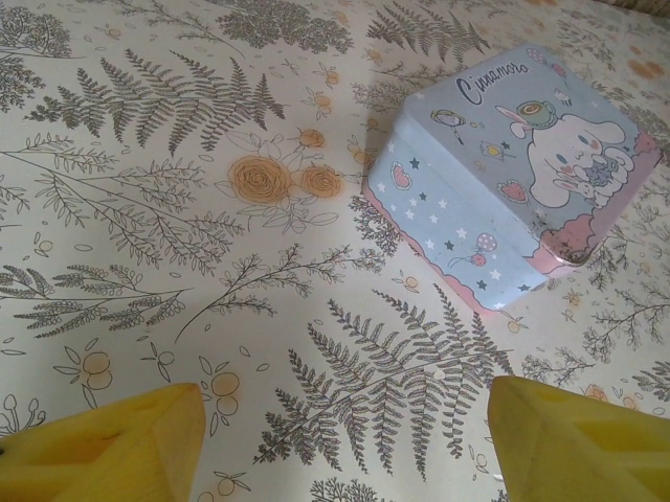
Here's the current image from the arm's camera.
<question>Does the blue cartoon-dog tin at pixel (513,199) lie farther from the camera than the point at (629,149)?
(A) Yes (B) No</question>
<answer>B</answer>
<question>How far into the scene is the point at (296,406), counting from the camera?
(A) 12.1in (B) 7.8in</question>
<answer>B</answer>
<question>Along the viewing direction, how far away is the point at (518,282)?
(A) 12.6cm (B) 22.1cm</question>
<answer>B</answer>
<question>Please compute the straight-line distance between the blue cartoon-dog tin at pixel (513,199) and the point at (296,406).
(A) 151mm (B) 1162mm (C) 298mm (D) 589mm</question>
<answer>A</answer>
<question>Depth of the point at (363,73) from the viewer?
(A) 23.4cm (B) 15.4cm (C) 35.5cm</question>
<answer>C</answer>
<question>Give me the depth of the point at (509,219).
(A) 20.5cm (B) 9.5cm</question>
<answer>A</answer>
